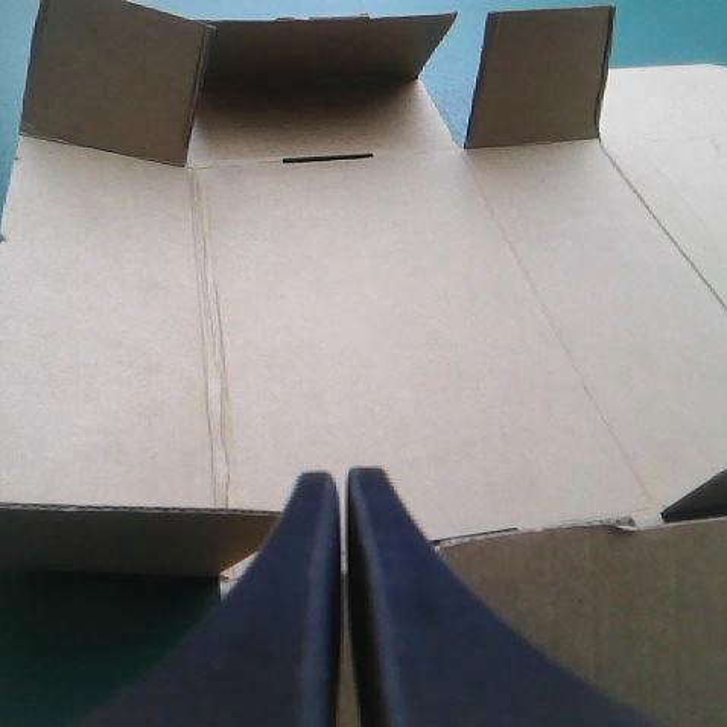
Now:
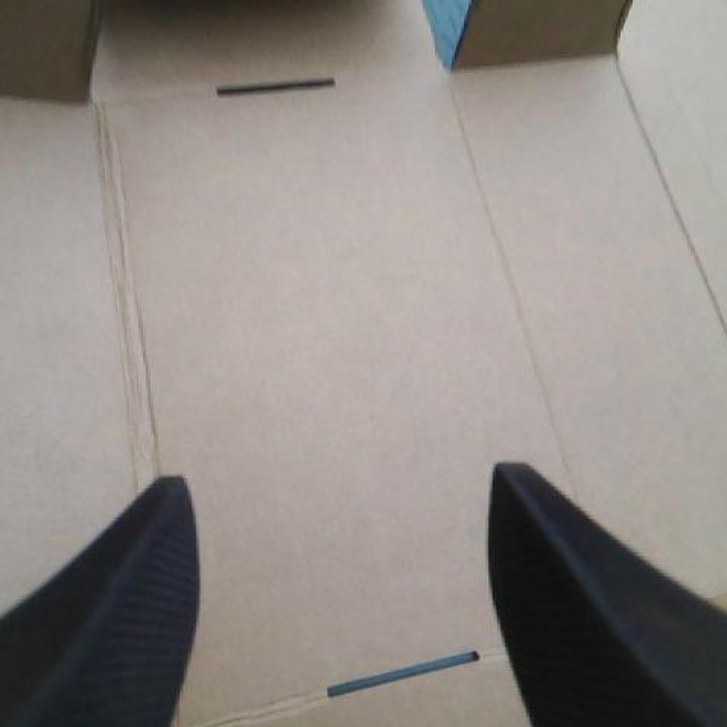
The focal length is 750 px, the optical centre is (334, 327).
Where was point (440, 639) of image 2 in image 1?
[481, 519]
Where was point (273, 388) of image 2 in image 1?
[324, 334]
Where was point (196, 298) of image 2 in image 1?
[262, 277]
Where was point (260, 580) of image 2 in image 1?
[312, 466]
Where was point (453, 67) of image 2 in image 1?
[466, 145]
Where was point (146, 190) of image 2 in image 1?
[225, 214]
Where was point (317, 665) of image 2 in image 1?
hidden
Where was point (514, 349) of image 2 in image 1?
[533, 313]
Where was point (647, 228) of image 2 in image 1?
[641, 239]
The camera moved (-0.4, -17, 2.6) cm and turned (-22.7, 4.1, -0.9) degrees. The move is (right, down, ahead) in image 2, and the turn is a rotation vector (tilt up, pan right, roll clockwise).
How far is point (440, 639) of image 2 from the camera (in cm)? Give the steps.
Match in image 1: (481, 519)
Lens distortion: small
Without the rotation = (481, 519) rotated by (22.7, -4.1, 0.9) degrees = (422, 218)
Disparity in y = 218 - 639 = -421 px
Pixels from centre = 218 - 327 = -109 px
Depth = (focal length · move down - pixels from centre · move ahead) / disparity = (750 · (-17) - (-109) · 2.6) / (-421) = (-12750 - (-283.4)) / (-421) = -12466.6 / (-421) = 29.6 cm
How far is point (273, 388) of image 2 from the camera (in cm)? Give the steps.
Match in image 1: (324, 334)
Lens distortion: small
Without the rotation = (324, 334) rotated by (22.7, -4.1, 0.9) degrees = (269, 20)
Disparity in y = 20 - 388 = -368 px
Pixels from centre = 20 - 327 = -307 px
Depth = (focal length · move down - pixels from centre · move ahead) / disparity = (750 · (-17) - (-307) · 2.6) / (-368) = (-12750 - (-798.2)) / (-368) = -11951.8 / (-368) = 32.5 cm
